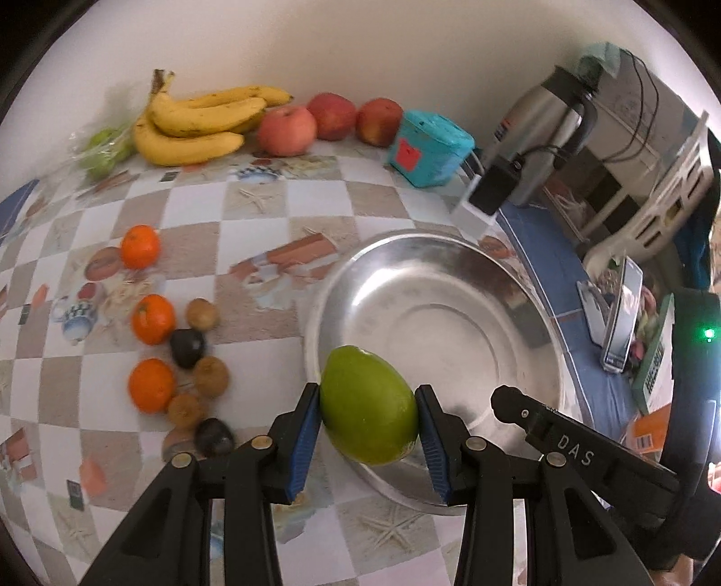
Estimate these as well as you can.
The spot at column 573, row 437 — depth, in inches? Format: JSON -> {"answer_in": 3.0}
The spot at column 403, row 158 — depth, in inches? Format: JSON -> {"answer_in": 12.1}
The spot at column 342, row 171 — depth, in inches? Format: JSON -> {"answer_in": 11.7}
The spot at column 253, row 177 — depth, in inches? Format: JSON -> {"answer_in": 10.1}
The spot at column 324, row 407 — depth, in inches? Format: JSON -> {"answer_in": 4.0}
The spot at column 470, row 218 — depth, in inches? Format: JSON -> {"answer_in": 11.6}
